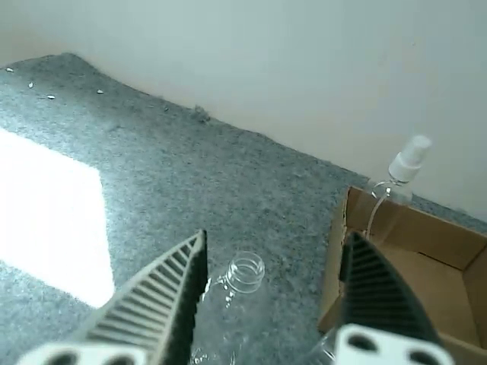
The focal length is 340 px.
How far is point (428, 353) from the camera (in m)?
0.07
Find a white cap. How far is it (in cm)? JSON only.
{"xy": [406, 163], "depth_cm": 30.0}
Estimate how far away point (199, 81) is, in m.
0.52
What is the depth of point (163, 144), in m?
0.46
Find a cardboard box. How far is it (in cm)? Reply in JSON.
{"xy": [438, 256], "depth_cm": 39.1}
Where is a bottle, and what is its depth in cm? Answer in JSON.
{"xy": [393, 189], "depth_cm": 32.2}
